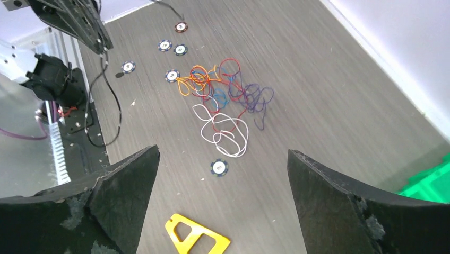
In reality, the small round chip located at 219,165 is 3.8 cm wide.
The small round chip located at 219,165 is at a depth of 51.9 cm.
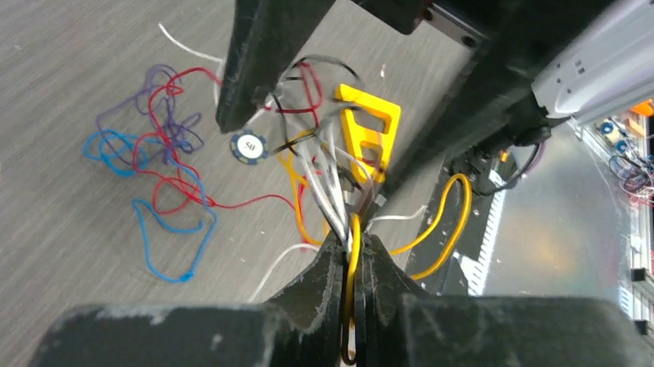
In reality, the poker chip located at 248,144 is 4.0 cm wide.
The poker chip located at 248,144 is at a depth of 41.2 cm.
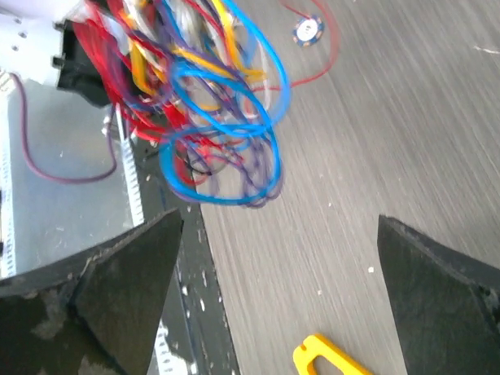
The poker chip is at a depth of 43.2 cm.
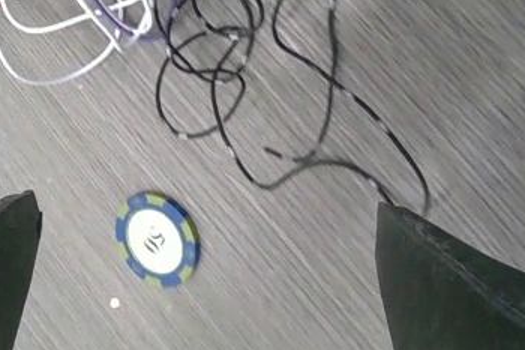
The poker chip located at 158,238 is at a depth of 26.0 cm.
